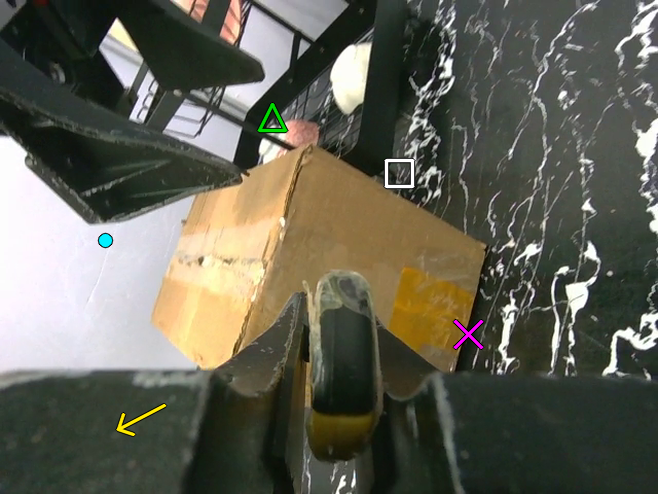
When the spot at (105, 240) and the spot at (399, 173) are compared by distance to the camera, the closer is the spot at (399, 173).
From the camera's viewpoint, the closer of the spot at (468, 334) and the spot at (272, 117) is the spot at (468, 334).
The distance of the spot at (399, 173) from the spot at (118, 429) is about 0.45 m.
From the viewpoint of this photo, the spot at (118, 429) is 0.03 m away.
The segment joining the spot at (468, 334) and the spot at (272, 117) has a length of 0.65 m.
